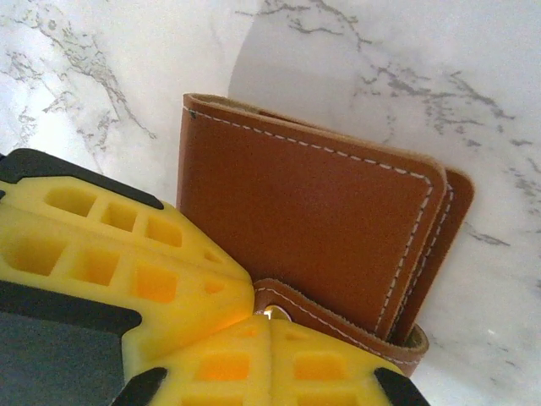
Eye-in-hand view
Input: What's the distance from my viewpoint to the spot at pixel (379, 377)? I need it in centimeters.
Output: 6.0 centimeters
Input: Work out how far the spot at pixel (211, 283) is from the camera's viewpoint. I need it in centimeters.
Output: 8.3 centimeters
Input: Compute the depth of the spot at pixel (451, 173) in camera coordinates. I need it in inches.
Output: 2.7 inches
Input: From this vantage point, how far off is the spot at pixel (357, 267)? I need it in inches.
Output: 3.0 inches
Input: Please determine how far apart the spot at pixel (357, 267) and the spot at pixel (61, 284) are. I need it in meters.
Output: 0.061 meters
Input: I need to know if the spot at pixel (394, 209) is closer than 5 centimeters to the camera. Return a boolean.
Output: false
